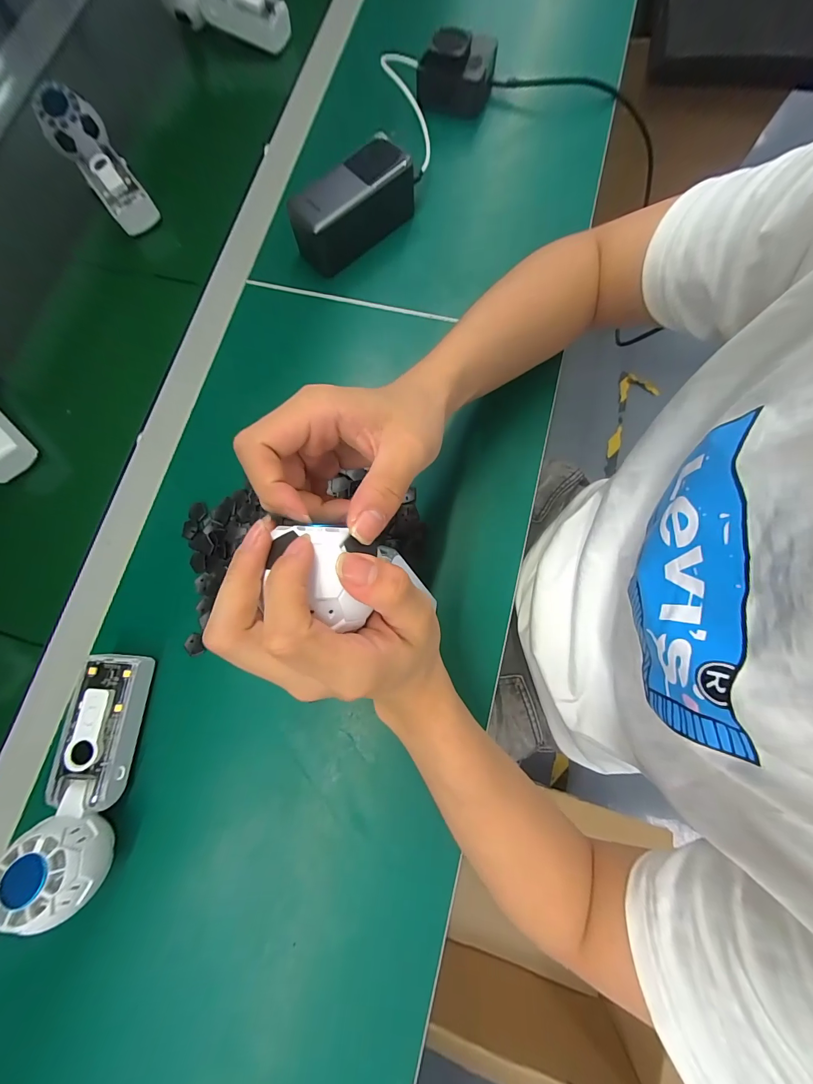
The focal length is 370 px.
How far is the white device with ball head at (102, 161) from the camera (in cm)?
42.2
